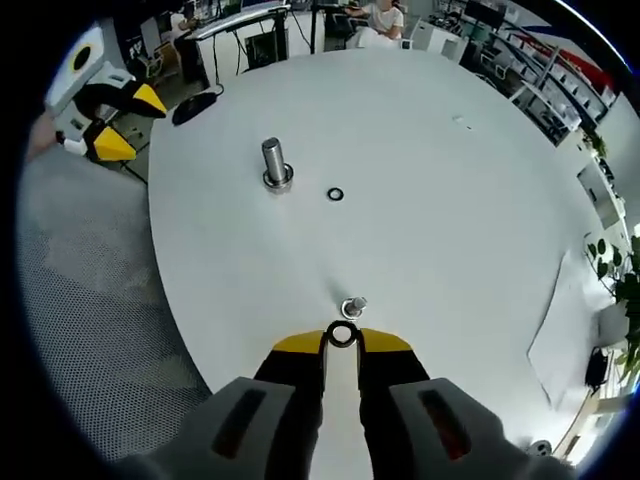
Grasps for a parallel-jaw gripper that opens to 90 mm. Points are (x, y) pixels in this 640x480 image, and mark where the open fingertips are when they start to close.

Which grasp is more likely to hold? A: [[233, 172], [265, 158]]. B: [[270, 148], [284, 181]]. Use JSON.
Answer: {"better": "B", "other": "finger_hits_object"}

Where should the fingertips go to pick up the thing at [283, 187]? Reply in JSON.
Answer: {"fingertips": [[251, 181], [299, 150]]}

